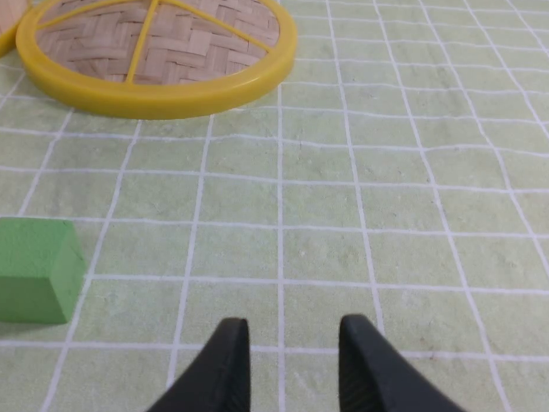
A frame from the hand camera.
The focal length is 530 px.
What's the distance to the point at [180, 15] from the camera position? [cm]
42.9 centimetres.
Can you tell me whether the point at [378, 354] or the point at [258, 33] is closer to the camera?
The point at [378, 354].
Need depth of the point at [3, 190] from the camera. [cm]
32.1 centimetres.
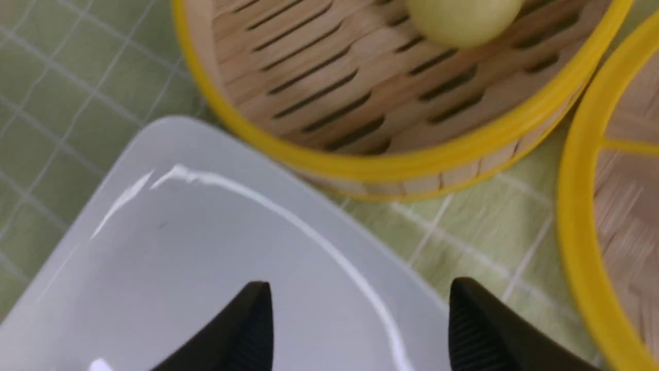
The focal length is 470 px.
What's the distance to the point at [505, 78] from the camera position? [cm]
24.1 centimetres.
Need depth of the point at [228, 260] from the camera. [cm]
27.5 centimetres.
